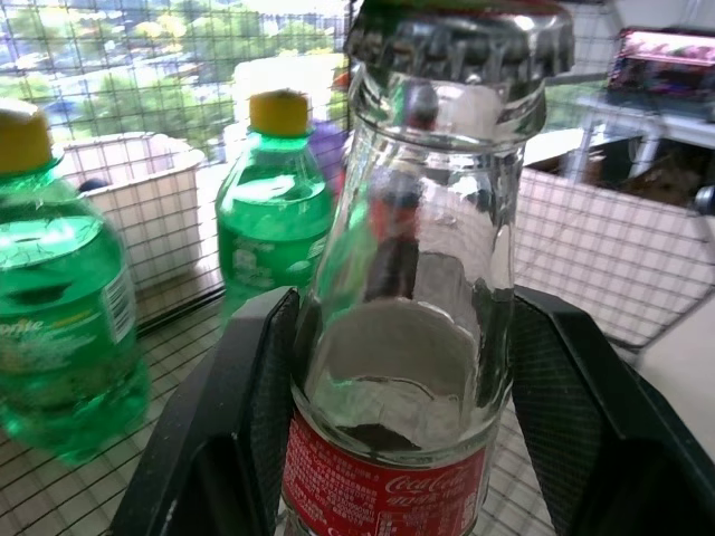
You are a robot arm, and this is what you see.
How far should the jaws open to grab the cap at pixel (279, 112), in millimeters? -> 28 mm.
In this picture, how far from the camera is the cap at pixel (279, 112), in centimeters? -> 21.0 cm.
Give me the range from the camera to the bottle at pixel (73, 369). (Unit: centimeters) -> 18.6 cm.
